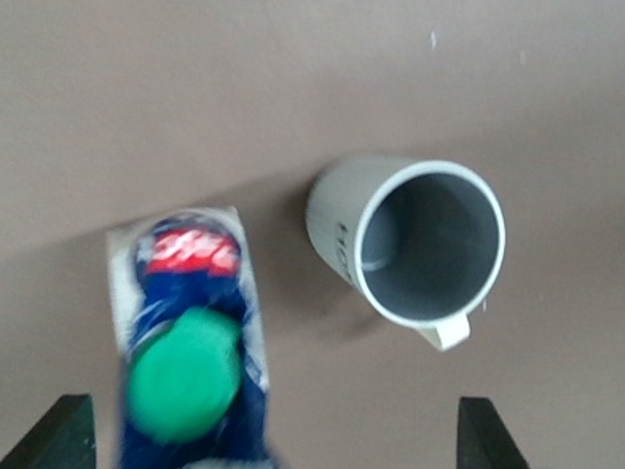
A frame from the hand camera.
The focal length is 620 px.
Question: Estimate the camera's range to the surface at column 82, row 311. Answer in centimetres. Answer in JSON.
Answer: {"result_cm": 36.1}

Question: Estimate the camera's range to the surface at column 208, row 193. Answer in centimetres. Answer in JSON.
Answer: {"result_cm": 36.7}

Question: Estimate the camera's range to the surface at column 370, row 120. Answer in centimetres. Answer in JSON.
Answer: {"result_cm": 38.7}

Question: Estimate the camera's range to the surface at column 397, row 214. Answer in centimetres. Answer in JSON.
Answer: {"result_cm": 39.7}

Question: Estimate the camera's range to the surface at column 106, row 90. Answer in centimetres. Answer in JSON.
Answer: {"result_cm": 34.0}

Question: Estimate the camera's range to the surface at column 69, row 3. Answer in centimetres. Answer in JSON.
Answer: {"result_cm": 32.6}

